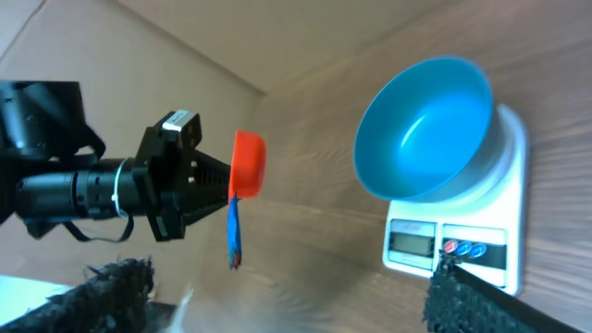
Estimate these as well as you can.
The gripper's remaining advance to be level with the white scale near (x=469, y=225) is 0.190 m.
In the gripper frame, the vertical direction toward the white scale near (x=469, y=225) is down.
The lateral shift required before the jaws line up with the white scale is 0.184 m right.
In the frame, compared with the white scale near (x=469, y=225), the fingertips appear lower.
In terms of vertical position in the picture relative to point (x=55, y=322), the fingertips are further up.
